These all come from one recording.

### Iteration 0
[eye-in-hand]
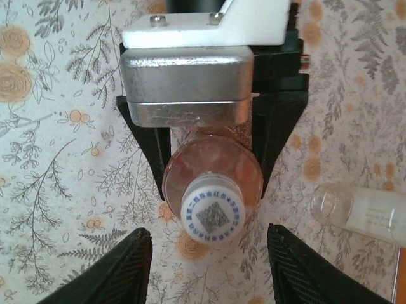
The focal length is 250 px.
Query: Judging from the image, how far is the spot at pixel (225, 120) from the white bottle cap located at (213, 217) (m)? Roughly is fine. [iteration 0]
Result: 0.05
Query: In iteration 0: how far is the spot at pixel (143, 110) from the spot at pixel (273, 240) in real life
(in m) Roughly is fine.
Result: 0.06

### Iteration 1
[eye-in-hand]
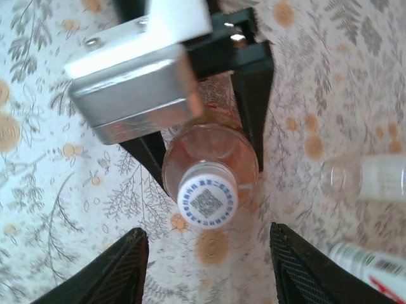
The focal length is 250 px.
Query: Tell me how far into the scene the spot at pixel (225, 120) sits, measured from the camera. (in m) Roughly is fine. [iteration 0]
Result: 0.08
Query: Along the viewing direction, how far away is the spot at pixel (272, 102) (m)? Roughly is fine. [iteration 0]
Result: 0.14
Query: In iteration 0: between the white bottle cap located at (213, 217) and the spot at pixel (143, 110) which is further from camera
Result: white bottle cap located at (213, 217)
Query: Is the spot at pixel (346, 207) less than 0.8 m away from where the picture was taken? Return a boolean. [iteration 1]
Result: True
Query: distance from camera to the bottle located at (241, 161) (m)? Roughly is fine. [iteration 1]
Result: 0.16
